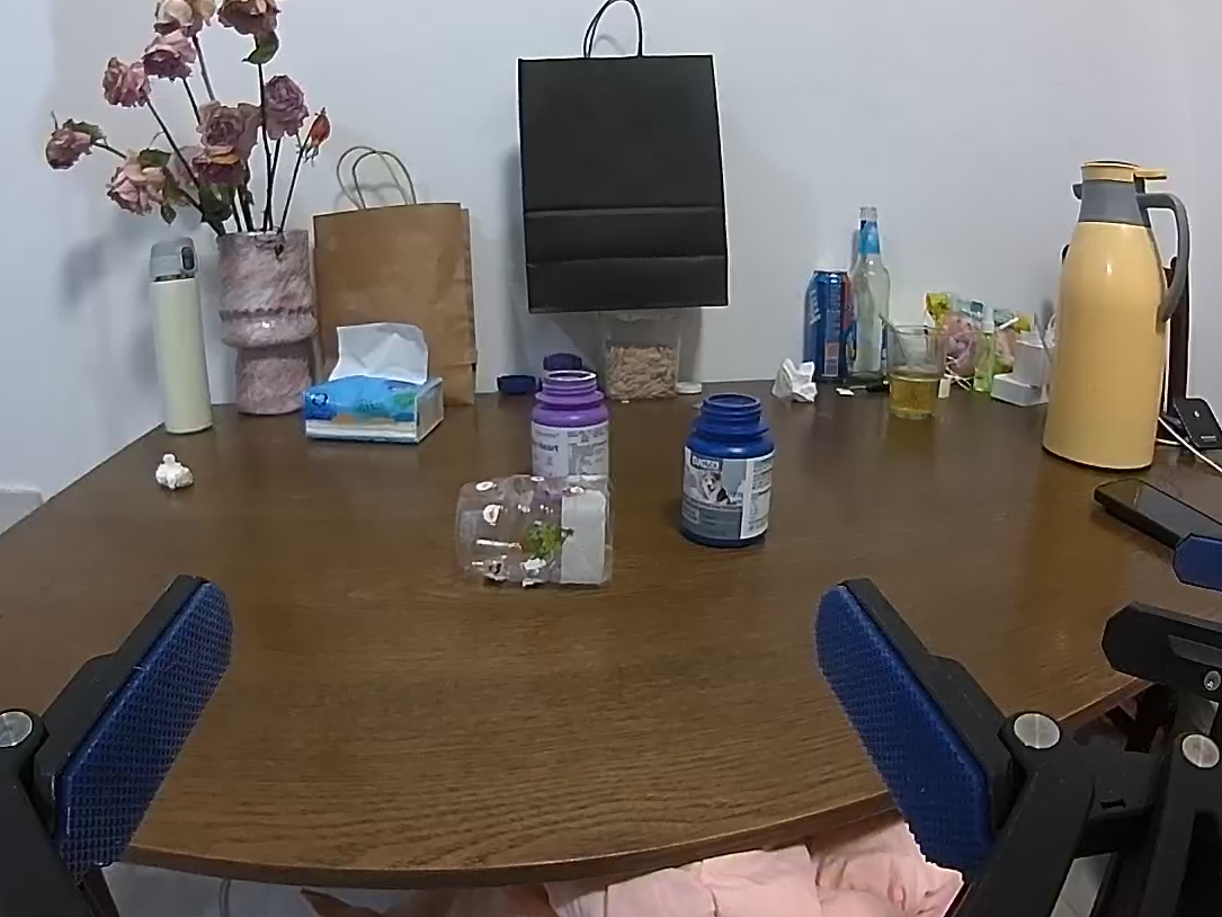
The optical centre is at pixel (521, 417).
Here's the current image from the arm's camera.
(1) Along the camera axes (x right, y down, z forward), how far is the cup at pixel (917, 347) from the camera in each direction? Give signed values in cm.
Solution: (51.6, -4.3, 79.9)
